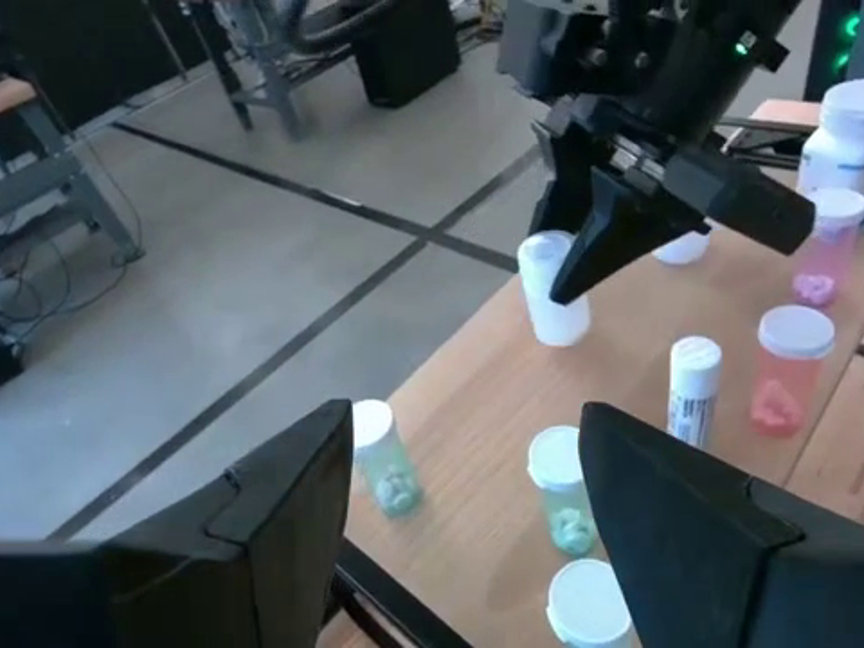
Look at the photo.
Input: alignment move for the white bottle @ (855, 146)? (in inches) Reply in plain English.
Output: Approximately 9 in to the right and 2 in up.
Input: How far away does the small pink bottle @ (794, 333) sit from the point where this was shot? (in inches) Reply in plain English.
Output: Close to 9 in.
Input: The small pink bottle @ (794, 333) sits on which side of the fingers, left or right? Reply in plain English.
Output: Confirmed: right.
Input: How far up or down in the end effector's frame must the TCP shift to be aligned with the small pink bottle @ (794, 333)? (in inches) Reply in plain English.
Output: The up/down offset of the small pink bottle @ (794, 333) from the tool axis, in the gripper frame, is 1 in down.
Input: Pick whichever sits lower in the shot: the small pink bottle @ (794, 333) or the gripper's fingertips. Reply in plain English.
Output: The gripper's fingertips are lower in the shot.
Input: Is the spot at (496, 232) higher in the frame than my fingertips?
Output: Yes.
